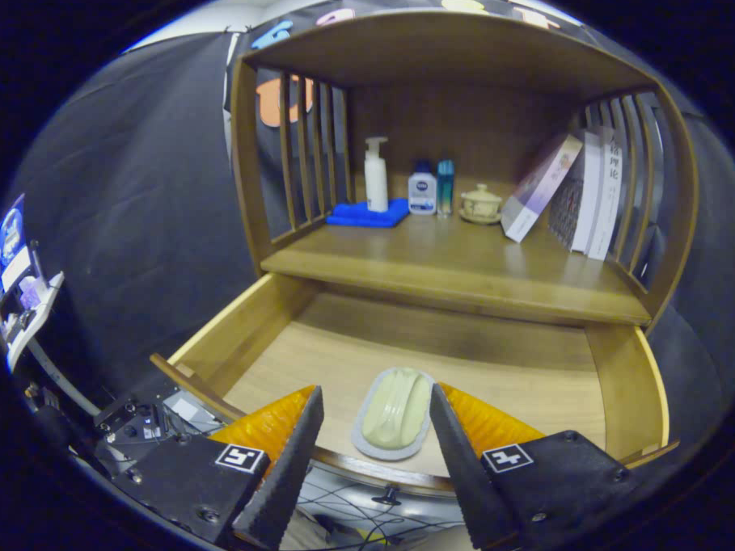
### At which pixel can you see a lidded cup, and how far away, in millimetres?
(481,205), 445 millimeters

### Between the wooden drawer at (241,330) and the spot at pixel (515,392), which is nearer the lens?
spot at pixel (515,392)

### At which pixel can you see the white pump bottle, and how far away, in millimetres?
(376,176), 491 millimeters

### Where in the image do you see a blue cloth, and how far from the camera (in millimetres)?
(365,215), 478 millimeters

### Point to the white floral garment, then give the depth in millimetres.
not in this picture

